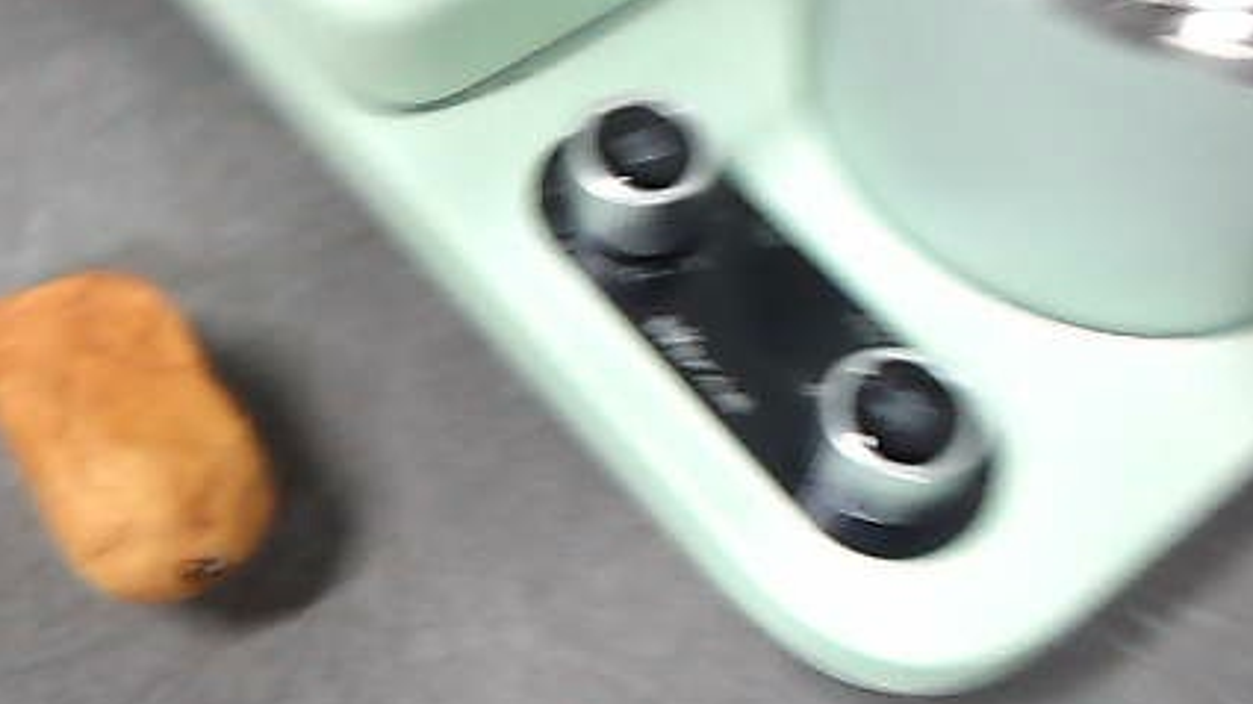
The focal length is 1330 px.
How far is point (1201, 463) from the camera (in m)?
0.299
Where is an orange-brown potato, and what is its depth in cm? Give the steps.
Location: (119, 434)
Endpoints: (42, 284), (212, 584)
Span in the image = √((212 - 42)² + (584 - 284)²) = 345 px
True span ≈ 8.2 cm
Depth = focal length × true span / span in the image = 1330 × 8.2 / 345 = 31.6 cm
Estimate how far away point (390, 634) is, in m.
0.325
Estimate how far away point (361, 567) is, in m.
0.332
